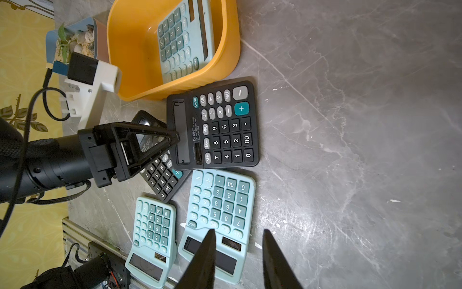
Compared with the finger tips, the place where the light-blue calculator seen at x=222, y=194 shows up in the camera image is higher.
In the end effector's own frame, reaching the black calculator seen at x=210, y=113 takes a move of 4.1 cm to the left, 1.4 cm up and 19.2 cm forward.
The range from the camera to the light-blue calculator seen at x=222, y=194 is 26.7 cm.
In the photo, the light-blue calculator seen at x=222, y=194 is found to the left of the gripper.
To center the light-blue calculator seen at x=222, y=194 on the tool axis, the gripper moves 2.3 cm to the left and 9.8 cm down.
